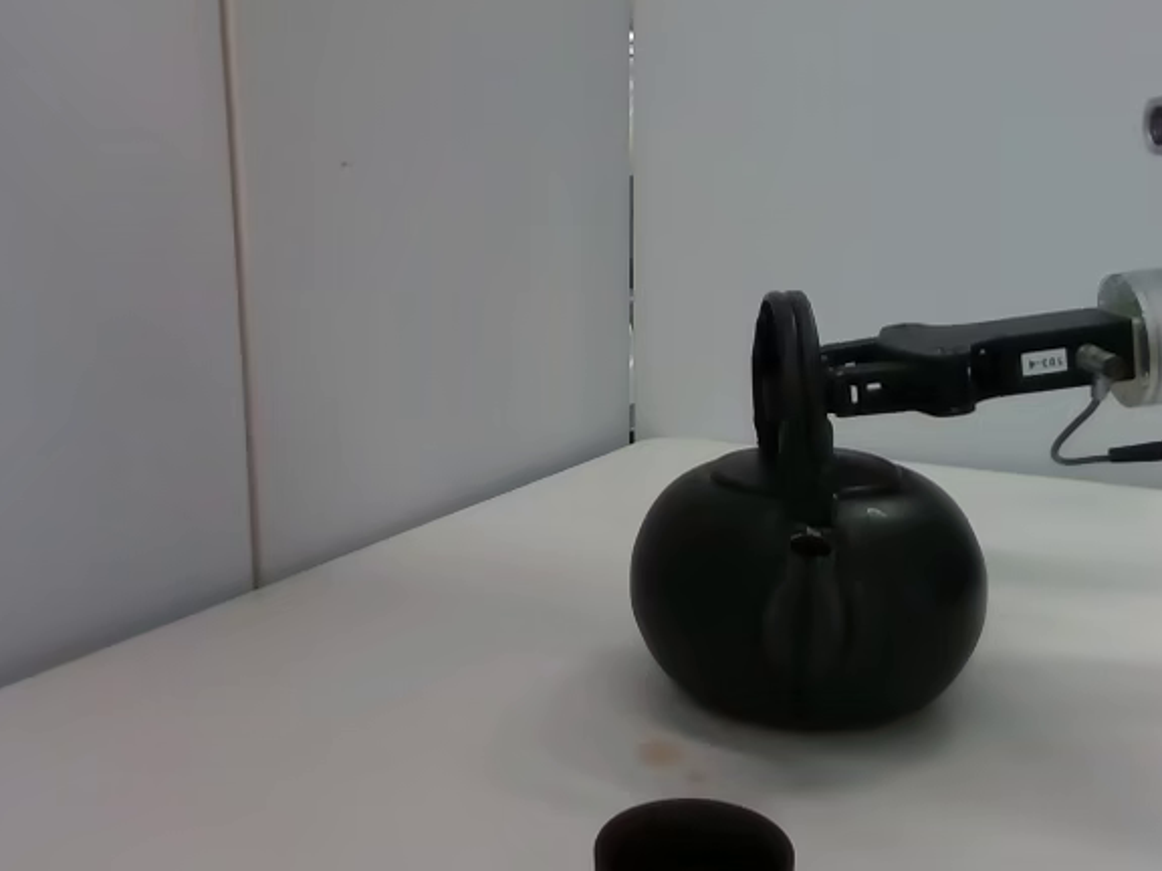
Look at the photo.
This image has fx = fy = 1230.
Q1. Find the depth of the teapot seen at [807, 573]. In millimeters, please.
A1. 420 millimeters.

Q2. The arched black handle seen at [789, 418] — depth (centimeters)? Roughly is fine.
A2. 43 centimeters.

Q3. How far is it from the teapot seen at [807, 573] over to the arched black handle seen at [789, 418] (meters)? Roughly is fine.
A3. 0.05 meters.

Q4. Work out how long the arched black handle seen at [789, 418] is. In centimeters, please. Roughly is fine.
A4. 9 centimeters.

